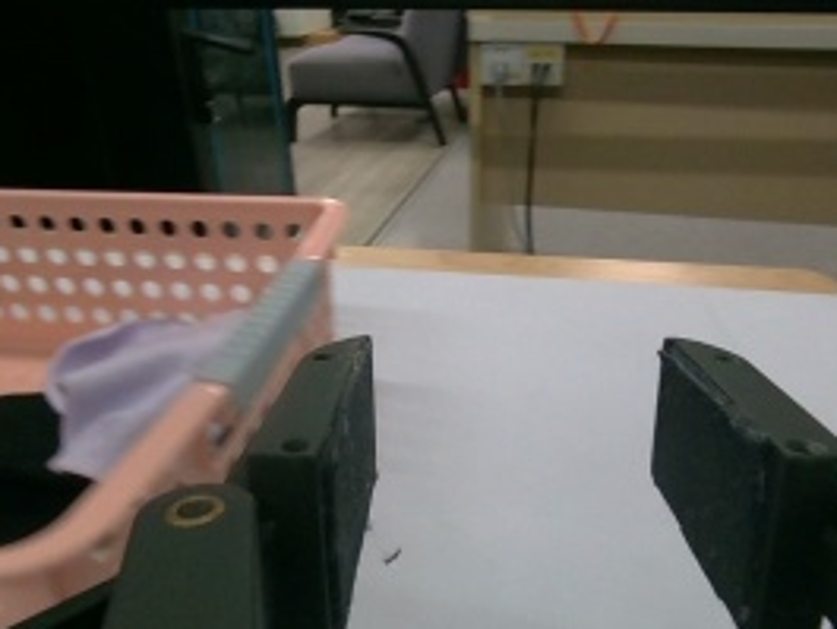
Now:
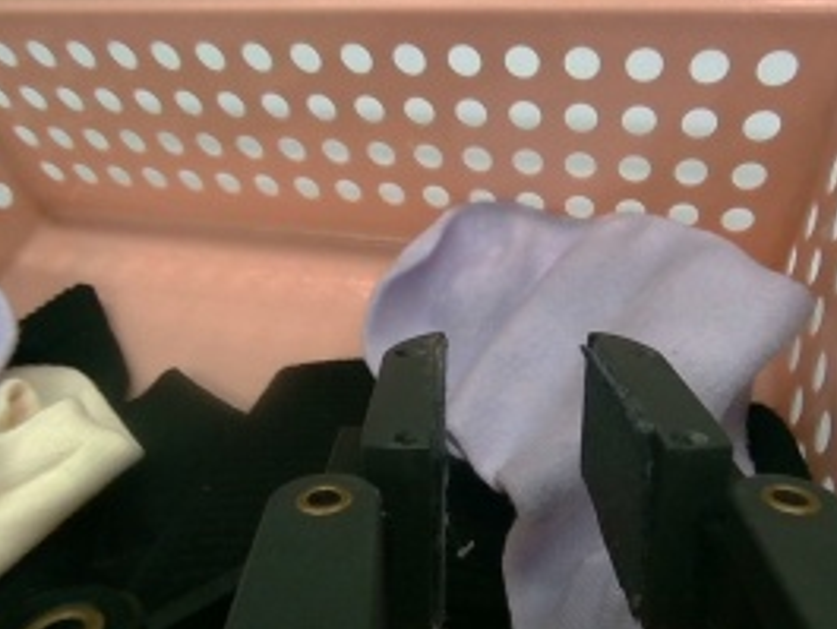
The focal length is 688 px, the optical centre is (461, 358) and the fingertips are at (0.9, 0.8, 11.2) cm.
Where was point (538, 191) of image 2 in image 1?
[161, 308]
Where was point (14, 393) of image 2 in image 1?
out of view
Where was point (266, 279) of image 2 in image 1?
out of view
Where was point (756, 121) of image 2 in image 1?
[263, 261]
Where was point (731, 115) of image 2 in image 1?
[251, 257]
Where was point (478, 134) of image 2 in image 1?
[120, 271]
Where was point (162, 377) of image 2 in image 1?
out of view
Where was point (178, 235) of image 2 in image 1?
out of view
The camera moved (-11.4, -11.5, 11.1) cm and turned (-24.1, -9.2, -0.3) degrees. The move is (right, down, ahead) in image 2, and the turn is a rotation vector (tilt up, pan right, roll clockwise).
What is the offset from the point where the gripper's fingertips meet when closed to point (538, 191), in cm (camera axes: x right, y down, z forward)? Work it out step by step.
Match in image 1: (161, 308)
Lens distortion: small
With the camera's turn undone = (161, 308) rotated by (24.1, 9.2, 0.3) degrees = (258, -1)
Parallax in x = 258 - 538 = -280 px
Pixels from centre = 258 - 461 = -203 px
Depth = (focal length × move right - pixels from centre × move ahead) / parallax = (688 × (-11.4) - (-203) × 11.1) / (-280) = (-7843.2 - (-2253.3)) / (-280) = -5589.9 / (-280) = 20.0 cm
Right of the camera = (x - centre x) × depth / focal length = (538 - 461) × 20.0 / 688 = 2.2 cm
Down from the camera = (y - centre y) × depth / focal length = (191 - 358) × 20.0 / 688 = -4.9 cm
Offset = (right, down, depth) - fingertips = (2.2, -4.9, 20.0) - (0.9, 0.8, 11.2) = (1.3, -5.7, 8.8) cm
Between the fingers? no
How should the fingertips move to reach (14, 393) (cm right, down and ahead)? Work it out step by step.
Match in image 1: out of view, so can't triangulate
Depth ≈ 18.1 cm
Right of the camera = (x - centre x) × depth / focal length = (14 - 461) × 18.1 / 688 = -11.8 cm
Down from the camera = (y - centre y) × depth / focal length = (393 - 358) × 18.1 / 688 = 0.9 cm
Offset = (right, down, depth) - fingertips = (-11.8, 0.9, 18.1) - (0.9, 0.8, 11.2) = (-12.7, 0.1, 6.9) cm
Between the fingers? no
